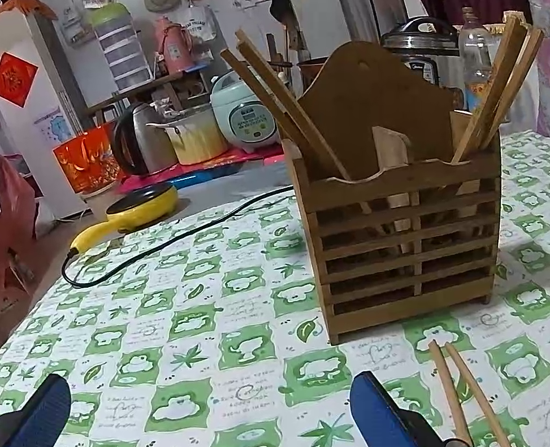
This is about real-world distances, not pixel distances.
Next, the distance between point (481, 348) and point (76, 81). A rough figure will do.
~272 cm
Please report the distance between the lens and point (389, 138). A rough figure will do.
~22 cm
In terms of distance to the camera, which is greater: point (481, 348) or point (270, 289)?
point (270, 289)
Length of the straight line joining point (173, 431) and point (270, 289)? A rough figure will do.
~16 cm
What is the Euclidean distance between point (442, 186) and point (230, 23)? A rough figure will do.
~233 cm
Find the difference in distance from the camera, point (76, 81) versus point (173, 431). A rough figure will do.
~192 cm
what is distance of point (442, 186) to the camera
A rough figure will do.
~20 cm
